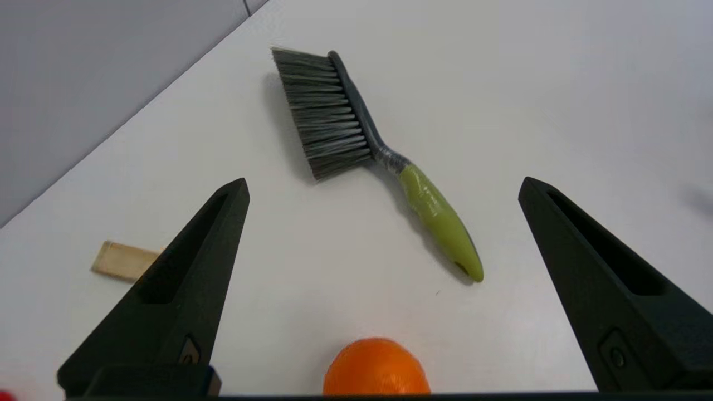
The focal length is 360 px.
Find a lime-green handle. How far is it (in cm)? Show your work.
Location: (431, 208)
Opposite edges: (404, 168), (482, 280)
Apparent size = sqrt((482 - 404)^2 + (280 - 168)^2) = 136 px
Real size ≈ 11.5 cm
Distance = focal length * real size / apparent size = 360 * 11.5 / 136 = 30.4 cm
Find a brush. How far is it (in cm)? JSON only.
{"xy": [340, 138], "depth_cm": 33.3}
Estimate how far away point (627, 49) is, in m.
0.387
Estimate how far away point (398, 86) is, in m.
0.397
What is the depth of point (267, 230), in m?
0.344
